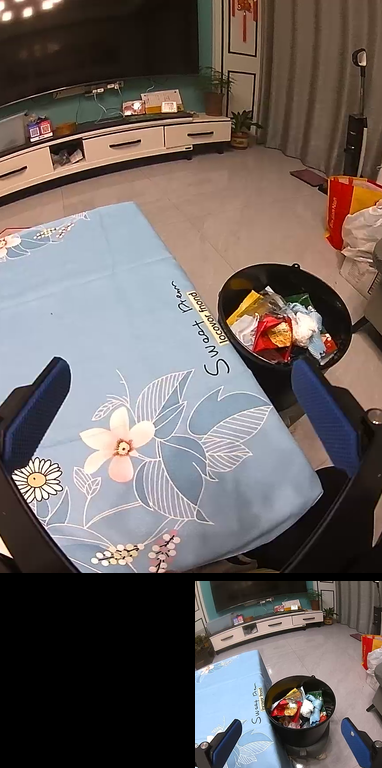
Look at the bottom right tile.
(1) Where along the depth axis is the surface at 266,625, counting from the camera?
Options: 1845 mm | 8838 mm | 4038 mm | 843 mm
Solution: 1845 mm
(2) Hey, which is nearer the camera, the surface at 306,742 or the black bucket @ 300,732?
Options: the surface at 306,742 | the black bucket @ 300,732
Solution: the black bucket @ 300,732
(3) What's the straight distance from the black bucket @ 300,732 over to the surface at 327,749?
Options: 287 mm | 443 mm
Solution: 443 mm
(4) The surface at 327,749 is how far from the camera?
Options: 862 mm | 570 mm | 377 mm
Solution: 570 mm
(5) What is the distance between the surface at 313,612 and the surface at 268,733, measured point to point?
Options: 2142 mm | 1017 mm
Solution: 2142 mm
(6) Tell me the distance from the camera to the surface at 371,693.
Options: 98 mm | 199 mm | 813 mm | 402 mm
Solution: 813 mm
